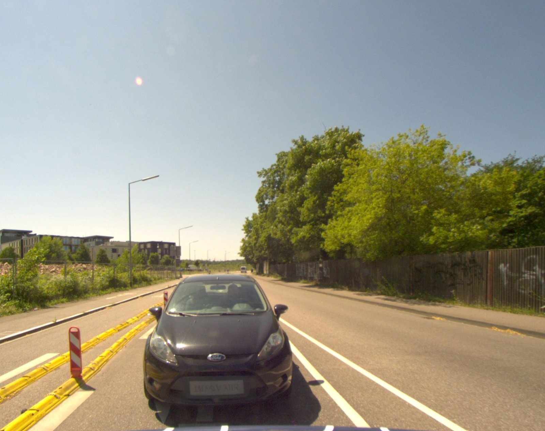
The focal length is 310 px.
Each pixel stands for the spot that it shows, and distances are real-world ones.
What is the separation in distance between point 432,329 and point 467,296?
15.2 feet

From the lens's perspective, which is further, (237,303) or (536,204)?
(536,204)

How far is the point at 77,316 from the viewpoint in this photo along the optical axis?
9784 mm

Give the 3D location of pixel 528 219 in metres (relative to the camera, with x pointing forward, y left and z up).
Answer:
(55.54, -38.87, -1.25)

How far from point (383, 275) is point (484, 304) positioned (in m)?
6.14

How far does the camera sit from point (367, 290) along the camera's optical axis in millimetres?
18921

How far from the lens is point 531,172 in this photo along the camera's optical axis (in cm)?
5757

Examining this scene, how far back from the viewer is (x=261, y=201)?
35.9m

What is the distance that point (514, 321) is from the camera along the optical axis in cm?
980

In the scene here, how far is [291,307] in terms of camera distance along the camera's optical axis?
12901mm

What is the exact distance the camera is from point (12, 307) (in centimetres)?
933

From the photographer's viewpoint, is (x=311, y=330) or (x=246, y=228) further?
(x=246, y=228)

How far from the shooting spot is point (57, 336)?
6.99 meters

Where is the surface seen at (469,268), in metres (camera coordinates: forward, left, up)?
(12.85, -7.29, -2.12)

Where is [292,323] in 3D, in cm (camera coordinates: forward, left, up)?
(923, -58, -326)

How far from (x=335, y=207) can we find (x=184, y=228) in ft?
116

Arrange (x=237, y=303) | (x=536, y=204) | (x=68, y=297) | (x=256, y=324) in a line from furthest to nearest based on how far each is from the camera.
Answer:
(x=536, y=204) > (x=68, y=297) > (x=237, y=303) > (x=256, y=324)

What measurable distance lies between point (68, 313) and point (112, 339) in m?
5.28

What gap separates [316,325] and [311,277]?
20015 millimetres

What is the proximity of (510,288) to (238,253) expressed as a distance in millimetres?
56474

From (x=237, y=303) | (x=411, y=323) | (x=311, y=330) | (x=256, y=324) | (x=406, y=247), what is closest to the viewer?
(x=256, y=324)

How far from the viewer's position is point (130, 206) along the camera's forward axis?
23.4 m

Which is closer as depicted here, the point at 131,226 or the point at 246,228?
the point at 131,226
